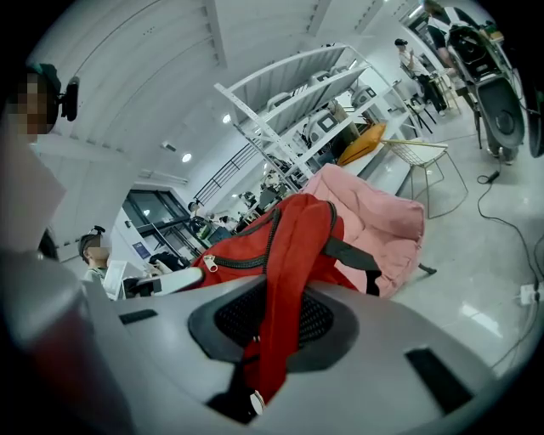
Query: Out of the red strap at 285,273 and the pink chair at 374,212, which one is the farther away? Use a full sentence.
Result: Ranking the red strap at 285,273 and the pink chair at 374,212 by depth, the farther comes out as the pink chair.
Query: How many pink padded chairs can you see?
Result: There is one pink padded chair.
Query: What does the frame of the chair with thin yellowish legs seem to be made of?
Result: It seems to be made of thin metal rods or wire.
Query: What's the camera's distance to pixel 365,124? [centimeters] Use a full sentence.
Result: Relative to the camera, pixel 365,124 sits at a depth of 364.6cm.
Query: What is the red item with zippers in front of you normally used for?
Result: It is a bag, normally used for carrying belongings.
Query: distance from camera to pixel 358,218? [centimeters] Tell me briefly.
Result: Pixel 358,218 is at a depth of 76.3cm.
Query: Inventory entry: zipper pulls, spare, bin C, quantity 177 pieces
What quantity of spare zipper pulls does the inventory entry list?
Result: 177 pieces
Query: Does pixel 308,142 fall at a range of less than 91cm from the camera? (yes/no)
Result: no
